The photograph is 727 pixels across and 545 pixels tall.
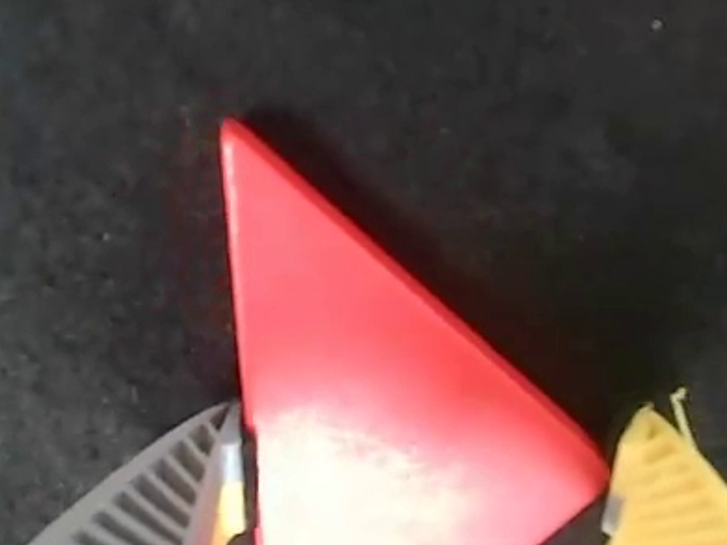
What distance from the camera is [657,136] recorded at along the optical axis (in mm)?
91

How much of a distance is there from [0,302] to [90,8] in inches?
1.37

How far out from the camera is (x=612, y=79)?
0.291 ft

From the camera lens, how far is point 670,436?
0.11m

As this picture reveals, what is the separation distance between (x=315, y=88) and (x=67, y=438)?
0.173 ft

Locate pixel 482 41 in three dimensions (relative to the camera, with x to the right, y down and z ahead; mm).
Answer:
(12, -23, 87)

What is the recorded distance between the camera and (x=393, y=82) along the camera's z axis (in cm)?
8.8

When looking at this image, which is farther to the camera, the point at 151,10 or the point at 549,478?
the point at 549,478

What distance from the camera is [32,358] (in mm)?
98

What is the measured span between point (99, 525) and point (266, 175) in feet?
0.14

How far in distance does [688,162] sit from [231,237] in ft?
0.17

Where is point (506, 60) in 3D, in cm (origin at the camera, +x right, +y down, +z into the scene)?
(1.4, -2.2, 8.8)

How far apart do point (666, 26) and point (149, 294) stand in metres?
0.06

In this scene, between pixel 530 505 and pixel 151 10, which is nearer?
pixel 151 10

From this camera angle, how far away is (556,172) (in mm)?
92

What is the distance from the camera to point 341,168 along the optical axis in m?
0.09

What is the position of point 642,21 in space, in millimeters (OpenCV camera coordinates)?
(28, -25, 87)

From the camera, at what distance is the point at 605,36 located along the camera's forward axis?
0.09m

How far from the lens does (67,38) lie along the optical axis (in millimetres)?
86
